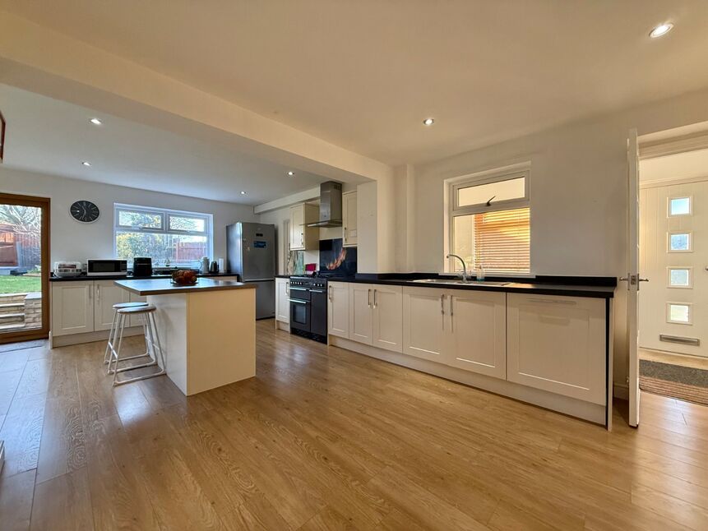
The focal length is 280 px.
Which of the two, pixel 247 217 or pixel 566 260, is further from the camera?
pixel 247 217

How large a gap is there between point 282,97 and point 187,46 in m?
0.68

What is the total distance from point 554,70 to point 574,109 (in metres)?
0.68

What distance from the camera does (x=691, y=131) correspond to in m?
2.22

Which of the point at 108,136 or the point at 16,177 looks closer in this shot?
the point at 108,136

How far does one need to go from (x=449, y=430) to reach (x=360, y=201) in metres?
2.85

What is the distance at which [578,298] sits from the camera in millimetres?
2008

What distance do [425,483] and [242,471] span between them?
960 mm

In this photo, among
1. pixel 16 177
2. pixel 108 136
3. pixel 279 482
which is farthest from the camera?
pixel 16 177

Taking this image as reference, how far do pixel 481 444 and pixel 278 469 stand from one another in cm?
121

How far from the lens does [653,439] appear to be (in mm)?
1794

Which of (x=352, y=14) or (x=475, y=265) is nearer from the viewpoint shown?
(x=352, y=14)

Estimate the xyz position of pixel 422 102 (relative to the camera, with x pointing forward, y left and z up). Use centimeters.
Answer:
(230, -55, 132)

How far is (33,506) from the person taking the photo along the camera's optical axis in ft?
4.23

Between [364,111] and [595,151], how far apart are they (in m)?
2.04

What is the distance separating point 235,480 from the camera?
1.46m

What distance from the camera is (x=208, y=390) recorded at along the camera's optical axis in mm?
2498

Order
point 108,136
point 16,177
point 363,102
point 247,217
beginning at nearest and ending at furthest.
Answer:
point 363,102 → point 108,136 → point 16,177 → point 247,217

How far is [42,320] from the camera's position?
4258 millimetres

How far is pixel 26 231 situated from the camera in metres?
4.11

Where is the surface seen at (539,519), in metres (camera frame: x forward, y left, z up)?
(1.24, -0.81, -1.10)

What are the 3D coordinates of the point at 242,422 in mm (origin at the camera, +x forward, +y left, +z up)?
(1990, 781, -1094)

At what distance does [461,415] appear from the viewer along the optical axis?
6.86 feet
